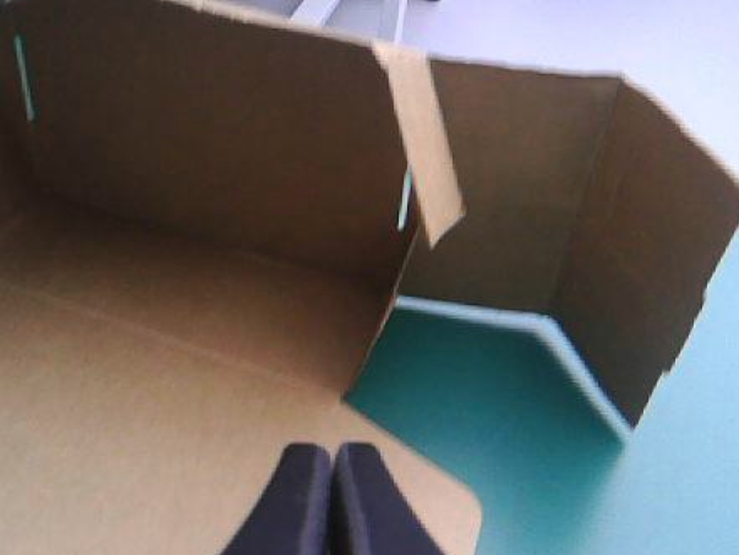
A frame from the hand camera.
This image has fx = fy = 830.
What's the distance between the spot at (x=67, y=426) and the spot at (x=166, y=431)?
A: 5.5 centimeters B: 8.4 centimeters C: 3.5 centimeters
A: 5.5 centimeters
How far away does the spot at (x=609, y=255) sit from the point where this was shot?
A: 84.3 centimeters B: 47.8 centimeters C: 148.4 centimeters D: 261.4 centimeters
B: 47.8 centimeters
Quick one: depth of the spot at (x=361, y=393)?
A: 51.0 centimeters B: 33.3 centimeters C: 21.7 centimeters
A: 51.0 centimeters
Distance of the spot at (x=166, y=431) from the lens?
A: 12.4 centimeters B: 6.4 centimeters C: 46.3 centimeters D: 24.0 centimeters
C: 46.3 centimeters
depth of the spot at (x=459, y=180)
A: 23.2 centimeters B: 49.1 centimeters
B: 49.1 centimeters
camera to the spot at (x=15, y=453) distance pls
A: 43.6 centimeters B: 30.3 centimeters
A: 43.6 centimeters
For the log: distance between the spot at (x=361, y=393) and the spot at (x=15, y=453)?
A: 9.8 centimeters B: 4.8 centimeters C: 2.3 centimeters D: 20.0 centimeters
D: 20.0 centimeters
